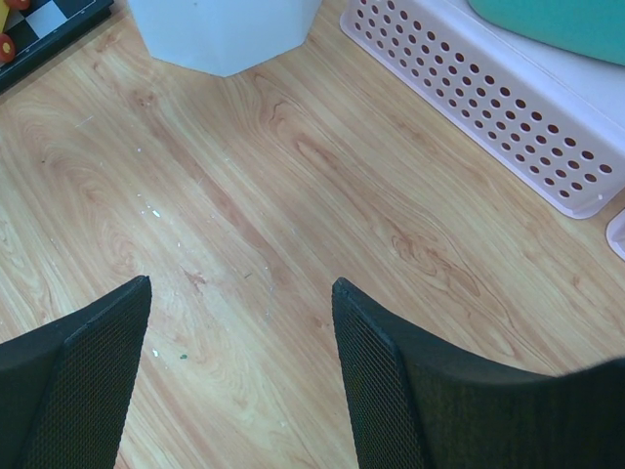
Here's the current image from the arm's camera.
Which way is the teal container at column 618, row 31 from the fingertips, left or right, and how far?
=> Best guess: 236 millimetres to the right.
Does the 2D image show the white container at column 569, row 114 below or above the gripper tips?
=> In the 2D image, the white container at column 569, row 114 is above the gripper tips.
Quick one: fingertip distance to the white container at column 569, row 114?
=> 284 millimetres from the fingertips.
